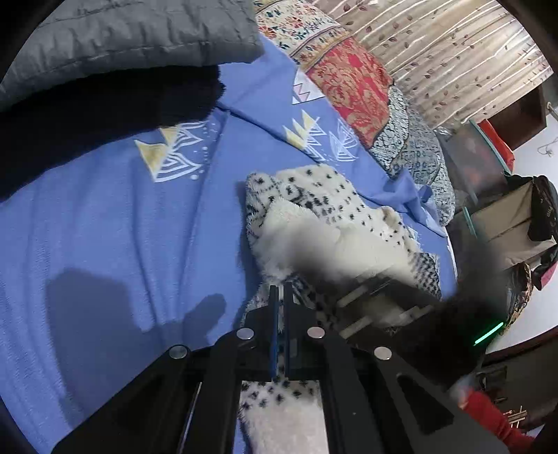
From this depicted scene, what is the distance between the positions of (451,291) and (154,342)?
909mm

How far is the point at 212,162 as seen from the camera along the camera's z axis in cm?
23.5

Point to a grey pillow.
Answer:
[139,31]

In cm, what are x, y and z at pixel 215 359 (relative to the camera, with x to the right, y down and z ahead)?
(-2.2, 4.2, 6.3)

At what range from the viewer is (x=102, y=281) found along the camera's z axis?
0.414 feet

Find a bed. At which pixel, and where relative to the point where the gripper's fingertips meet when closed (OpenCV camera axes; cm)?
(104, 227), offset (-15.3, -4.4, 1.1)

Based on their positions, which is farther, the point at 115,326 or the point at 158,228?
the point at 158,228

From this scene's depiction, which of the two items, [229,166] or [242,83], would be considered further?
[242,83]

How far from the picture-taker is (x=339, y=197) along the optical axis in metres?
0.298

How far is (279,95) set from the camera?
335 mm

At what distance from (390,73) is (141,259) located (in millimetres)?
1433

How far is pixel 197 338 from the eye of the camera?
155 millimetres

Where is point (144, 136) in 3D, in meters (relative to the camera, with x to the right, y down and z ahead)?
(-0.159, -0.119, 0.195)

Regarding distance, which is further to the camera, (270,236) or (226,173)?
(226,173)

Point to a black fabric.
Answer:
[87, 115]

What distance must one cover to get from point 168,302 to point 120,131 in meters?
0.192

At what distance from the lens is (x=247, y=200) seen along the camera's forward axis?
8.94 inches

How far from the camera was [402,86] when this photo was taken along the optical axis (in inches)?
35.63

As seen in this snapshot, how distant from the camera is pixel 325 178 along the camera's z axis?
296 mm

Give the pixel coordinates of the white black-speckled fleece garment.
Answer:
(314, 217)

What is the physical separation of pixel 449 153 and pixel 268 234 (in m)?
1.455
